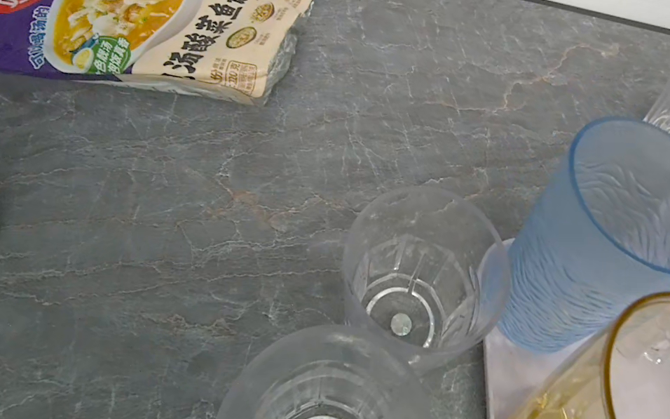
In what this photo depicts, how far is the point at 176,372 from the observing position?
290 mm

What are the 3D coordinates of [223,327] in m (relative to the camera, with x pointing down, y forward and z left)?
(0.063, 0.303, 0.060)

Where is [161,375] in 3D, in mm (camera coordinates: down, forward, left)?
(83, 289, 88)

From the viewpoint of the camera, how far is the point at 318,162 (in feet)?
1.189

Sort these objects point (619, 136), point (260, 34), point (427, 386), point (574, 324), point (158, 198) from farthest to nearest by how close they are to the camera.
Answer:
point (260, 34) > point (158, 198) > point (427, 386) > point (574, 324) > point (619, 136)

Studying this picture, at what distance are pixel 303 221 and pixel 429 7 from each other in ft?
0.863

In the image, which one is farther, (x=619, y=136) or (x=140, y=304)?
(x=140, y=304)

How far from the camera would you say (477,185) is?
1.187ft

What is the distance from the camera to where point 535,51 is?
0.445m

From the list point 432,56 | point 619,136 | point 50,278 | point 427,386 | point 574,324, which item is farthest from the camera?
point 432,56

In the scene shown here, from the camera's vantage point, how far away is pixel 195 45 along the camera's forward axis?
14.79 inches

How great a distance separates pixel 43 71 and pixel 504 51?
0.372 m

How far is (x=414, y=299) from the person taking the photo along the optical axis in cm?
31.0

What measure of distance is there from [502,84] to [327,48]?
0.164 m

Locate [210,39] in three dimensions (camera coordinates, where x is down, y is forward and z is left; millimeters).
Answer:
(-121, 378, 89)

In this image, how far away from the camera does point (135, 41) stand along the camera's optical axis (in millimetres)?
374

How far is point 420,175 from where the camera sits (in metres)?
0.363

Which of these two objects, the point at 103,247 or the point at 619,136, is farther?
the point at 103,247

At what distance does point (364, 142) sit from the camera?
0.374m

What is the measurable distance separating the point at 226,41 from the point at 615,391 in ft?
1.093

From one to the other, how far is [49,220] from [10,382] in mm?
87

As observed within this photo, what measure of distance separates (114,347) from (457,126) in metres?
0.275
